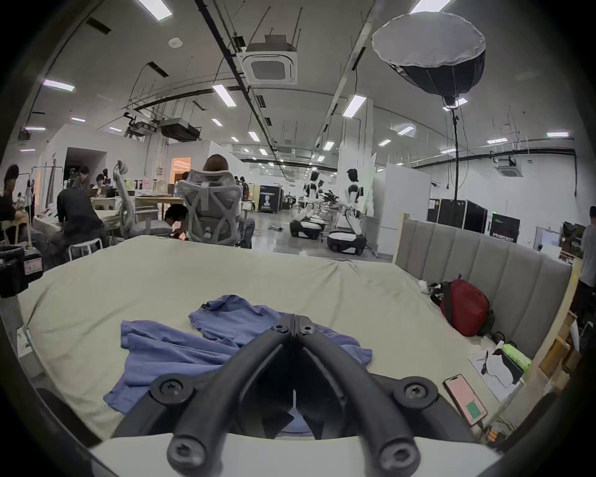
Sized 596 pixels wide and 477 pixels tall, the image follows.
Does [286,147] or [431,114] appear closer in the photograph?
[431,114]

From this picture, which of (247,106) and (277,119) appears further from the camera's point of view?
(277,119)

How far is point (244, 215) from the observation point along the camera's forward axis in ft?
5.486

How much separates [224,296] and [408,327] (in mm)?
609

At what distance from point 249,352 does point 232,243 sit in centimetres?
157.6

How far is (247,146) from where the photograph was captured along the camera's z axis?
734.6 centimetres

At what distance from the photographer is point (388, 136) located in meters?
5.982

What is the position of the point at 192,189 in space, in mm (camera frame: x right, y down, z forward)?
(-765, -356, 1105)

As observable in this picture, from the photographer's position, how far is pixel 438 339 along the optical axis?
0.388 meters

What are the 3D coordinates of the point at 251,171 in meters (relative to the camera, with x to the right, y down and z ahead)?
(-2.204, -3.207, 7.876)

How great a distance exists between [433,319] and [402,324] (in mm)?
162

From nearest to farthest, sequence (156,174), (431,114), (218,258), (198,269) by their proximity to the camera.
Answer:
(198,269)
(218,258)
(431,114)
(156,174)

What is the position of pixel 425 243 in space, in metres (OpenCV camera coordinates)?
(0.731, 0.030, 0.845)

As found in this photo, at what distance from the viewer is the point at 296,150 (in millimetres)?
7786

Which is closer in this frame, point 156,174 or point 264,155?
point 156,174

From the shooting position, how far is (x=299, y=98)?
5271mm

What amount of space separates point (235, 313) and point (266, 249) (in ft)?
7.830

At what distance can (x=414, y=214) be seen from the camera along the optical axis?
9.310 ft

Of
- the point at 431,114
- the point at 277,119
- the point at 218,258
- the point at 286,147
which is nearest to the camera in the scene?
the point at 218,258

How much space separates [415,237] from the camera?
0.947 metres

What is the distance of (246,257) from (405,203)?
9.966ft

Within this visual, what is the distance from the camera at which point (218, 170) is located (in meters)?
1.153

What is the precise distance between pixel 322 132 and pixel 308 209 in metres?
4.693
